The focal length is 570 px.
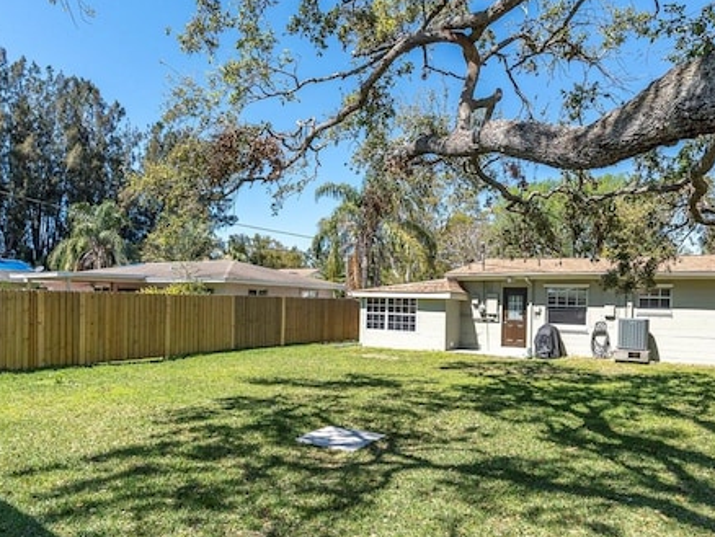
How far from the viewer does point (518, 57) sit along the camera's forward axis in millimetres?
7502

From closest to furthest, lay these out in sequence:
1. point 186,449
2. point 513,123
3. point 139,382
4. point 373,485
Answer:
point 513,123
point 373,485
point 186,449
point 139,382

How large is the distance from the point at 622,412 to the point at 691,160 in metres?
3.70

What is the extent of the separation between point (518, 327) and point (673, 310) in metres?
4.33

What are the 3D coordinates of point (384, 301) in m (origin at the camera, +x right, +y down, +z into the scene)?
(0.91, 1.11, 18.79)

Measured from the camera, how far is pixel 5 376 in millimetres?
10317

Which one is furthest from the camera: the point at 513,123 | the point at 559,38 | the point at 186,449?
the point at 559,38

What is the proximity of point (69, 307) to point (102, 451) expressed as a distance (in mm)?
7430

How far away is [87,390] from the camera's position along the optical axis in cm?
902

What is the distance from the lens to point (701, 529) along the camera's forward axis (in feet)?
12.7

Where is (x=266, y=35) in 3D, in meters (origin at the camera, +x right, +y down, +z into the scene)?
(-1.08, -2.79, 7.03)

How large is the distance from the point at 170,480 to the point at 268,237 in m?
40.7

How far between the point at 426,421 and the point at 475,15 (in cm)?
472

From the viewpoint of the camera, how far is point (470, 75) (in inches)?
194

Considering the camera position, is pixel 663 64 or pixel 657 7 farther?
pixel 663 64

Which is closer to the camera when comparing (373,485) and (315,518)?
(315,518)

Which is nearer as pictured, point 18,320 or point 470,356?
point 18,320

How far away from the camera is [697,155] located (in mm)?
6934

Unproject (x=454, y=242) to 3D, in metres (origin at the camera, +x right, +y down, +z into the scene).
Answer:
(5.01, -1.31, 29.01)

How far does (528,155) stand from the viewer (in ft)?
10.8

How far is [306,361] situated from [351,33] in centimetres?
830

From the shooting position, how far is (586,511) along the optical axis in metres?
4.19

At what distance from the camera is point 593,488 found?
471 cm
